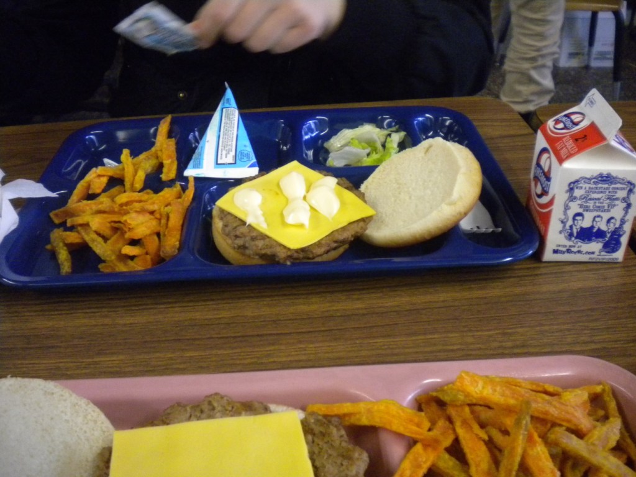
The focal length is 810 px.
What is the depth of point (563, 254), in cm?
50.9
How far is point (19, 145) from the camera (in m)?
0.678
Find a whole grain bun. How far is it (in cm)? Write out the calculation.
Position in the image: (251, 259)
Opposite edges: (213, 239), (334, 259)
Size in pixels = √((334 − 213)² + (259 − 239)²) = 123 px
Actual size ≈ 8.1 cm
Depth = focal length × actual size / size in pixels = 810 × 8.1 / 123 = 53.3 cm
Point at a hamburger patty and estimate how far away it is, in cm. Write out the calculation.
Position in the image: (278, 249)
Opposite edges: (230, 241), (366, 228)
Size in pixels = √((366 − 230)² + (241 − 228)²) = 137 px
Actual size ≈ 8.8 cm
Depth = focal length × actual size / size in pixels = 810 × 8.8 / 137 = 52.0 cm
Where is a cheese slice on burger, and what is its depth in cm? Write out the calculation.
Position in the image: (281, 202)
Opposite edges: (218, 199), (372, 214)
Size in pixels = √((372 − 218)² + (214 − 199)²) = 155 px
Actual size ≈ 10.2 cm
Depth = focal length × actual size / size in pixels = 810 × 10.2 / 155 = 53.3 cm
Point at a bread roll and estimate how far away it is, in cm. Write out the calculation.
Position in the image: (421, 193)
Opposite edges: (363, 235), (473, 156)
Size in pixels = √((473 − 363)² + (235 − 156)²) = 135 px
Actual size ≈ 9.4 cm
Depth = focal length × actual size / size in pixels = 810 × 9.4 / 135 = 56.4 cm
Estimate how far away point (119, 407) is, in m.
0.430
